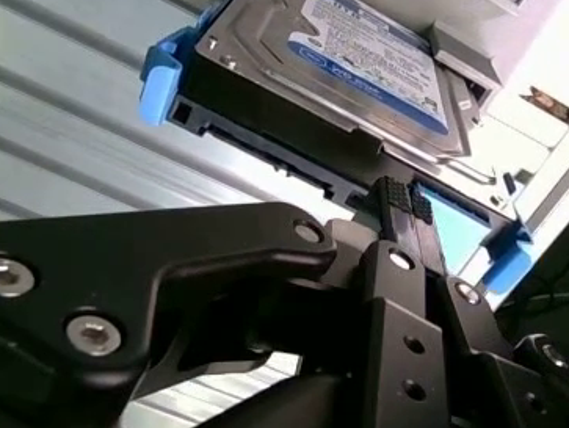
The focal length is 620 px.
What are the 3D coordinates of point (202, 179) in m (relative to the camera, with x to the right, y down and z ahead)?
(-0.045, -0.019, 0.360)

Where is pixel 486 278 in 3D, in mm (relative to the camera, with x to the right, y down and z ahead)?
(59, 19, 175)

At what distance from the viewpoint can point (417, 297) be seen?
114mm

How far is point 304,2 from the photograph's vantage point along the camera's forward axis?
24.0 centimetres

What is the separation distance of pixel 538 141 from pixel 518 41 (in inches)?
2.30

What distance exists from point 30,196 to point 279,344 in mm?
305

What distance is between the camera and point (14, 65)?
340 millimetres

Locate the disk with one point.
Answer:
[345,46]

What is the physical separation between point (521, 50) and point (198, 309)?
9.99 inches

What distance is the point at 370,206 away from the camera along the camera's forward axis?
161mm

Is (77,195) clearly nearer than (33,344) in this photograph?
No

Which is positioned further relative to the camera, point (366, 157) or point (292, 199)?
point (292, 199)

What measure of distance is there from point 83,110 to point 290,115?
0.211m

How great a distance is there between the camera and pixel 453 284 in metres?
0.128

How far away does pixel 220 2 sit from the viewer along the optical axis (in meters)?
0.210

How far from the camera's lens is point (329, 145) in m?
0.171

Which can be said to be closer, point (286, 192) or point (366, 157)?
point (366, 157)

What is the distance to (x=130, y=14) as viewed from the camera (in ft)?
1.045
